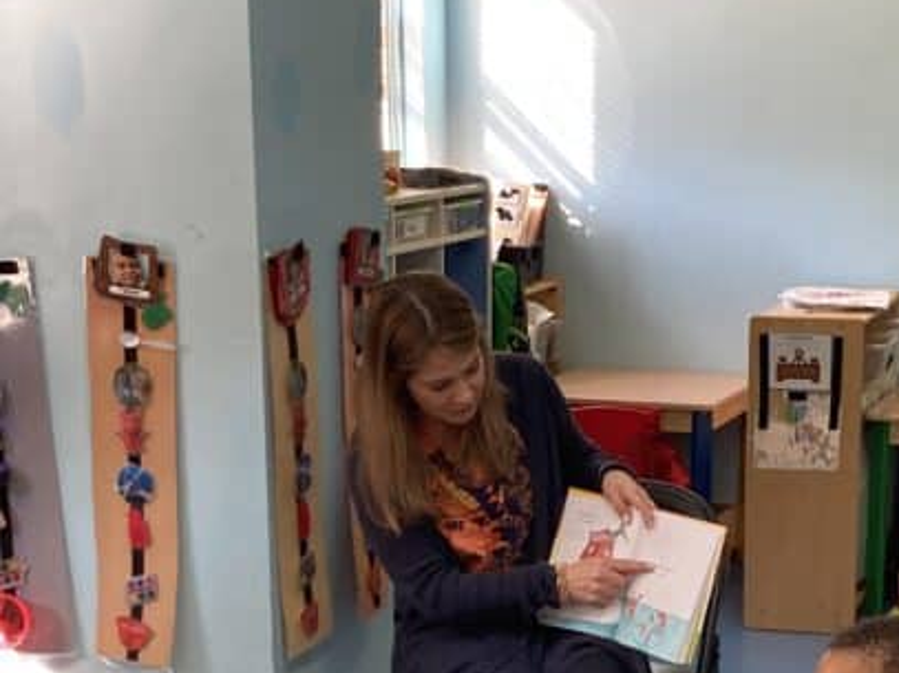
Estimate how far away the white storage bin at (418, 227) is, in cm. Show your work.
Edge pixels: (389, 224), (441, 224)
True span ≈ 13.7 cm
Span in the image = 441 - 389 = 52 px
Focal length ≈ 1830 px
Distance = focal length * true span / span in the image = 1830 * 13.7 / 52 = 482.1 cm
